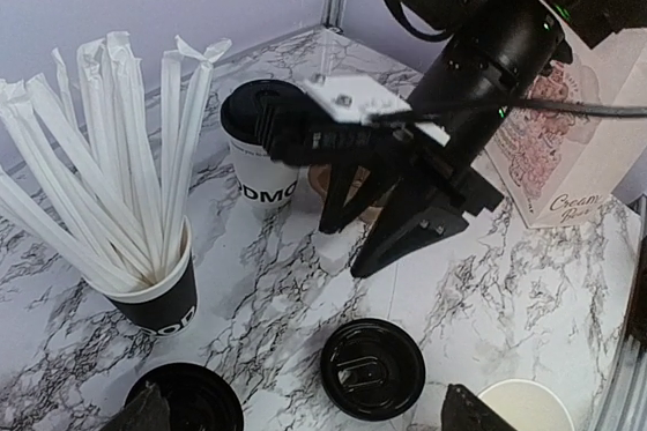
Prompt: Which horizontal direction in the camera image points from the black lid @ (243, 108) toward the marble: left or right?
1) right 2) left
Response: 2)

Prompt: Which side should I shove the marble from, left or right, so it slides out of the frame across the closer side edge?
1) right 2) left
Response: 1)

Prompt: Counting pixel rows from the top of the image, which of the marble or the black lid has the lower row index?
1) the black lid 2) the marble
Response: 1)

